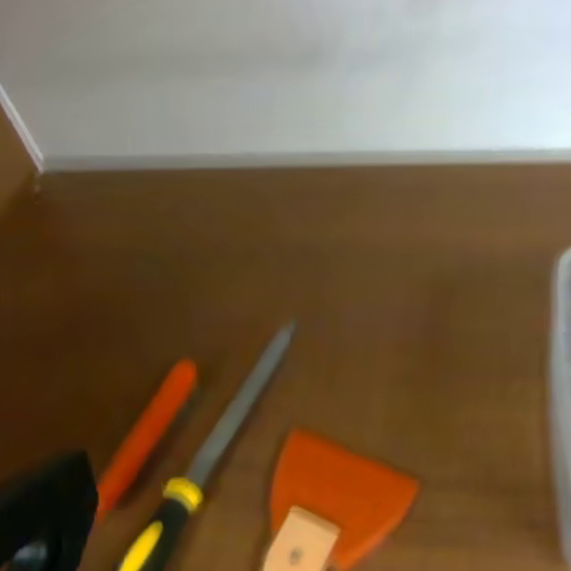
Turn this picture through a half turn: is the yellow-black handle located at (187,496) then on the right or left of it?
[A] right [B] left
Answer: [A]
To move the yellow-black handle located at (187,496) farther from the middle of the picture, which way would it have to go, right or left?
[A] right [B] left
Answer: [B]
